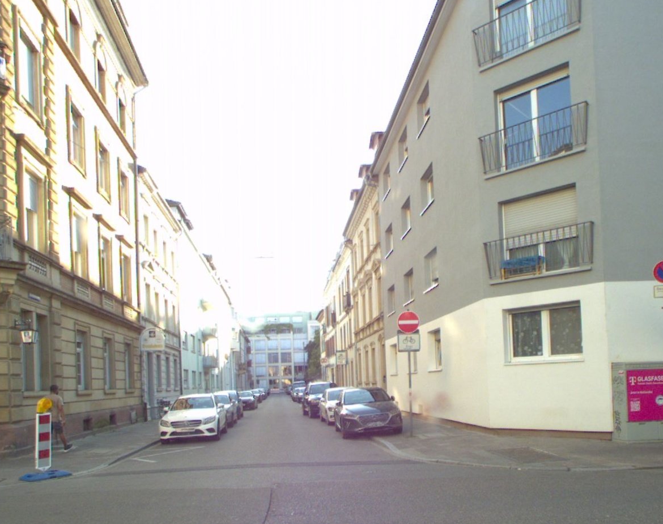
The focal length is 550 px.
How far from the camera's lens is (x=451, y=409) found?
53.8ft

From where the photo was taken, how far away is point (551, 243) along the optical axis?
523 inches

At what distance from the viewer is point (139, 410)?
78.5 ft

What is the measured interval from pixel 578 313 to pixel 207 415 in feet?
34.2

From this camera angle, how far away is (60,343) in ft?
51.6

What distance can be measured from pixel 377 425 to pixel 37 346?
984cm

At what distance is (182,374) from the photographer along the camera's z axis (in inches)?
1405

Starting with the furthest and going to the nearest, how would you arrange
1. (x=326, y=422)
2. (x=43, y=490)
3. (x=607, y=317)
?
(x=326, y=422)
(x=607, y=317)
(x=43, y=490)

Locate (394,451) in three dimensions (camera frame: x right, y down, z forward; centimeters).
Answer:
(146, 431, 1224)

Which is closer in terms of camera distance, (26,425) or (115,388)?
(26,425)

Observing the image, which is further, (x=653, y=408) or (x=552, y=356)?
(x=552, y=356)

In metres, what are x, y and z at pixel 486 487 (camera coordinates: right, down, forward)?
(2.12, 3.03, 7.20)

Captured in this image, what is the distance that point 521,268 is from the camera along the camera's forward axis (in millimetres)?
13825

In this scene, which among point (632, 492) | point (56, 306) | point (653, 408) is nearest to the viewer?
point (632, 492)

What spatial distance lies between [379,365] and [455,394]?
12.9m

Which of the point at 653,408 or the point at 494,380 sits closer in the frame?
the point at 653,408

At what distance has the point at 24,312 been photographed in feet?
47.2

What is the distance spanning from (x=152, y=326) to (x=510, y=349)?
65.4 feet

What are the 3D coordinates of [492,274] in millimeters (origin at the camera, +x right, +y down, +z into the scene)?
(3932, 378, 13967)

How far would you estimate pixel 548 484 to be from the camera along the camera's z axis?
742 cm

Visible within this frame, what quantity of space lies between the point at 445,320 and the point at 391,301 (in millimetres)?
8843

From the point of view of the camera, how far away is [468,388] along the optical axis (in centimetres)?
1497

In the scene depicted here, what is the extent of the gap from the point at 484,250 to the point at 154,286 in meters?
20.6
